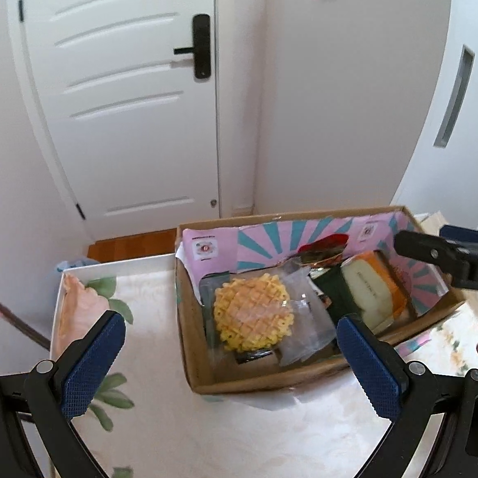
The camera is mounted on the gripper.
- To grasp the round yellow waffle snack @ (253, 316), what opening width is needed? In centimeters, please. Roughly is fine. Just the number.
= 8
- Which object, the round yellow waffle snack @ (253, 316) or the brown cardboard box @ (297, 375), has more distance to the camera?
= round yellow waffle snack
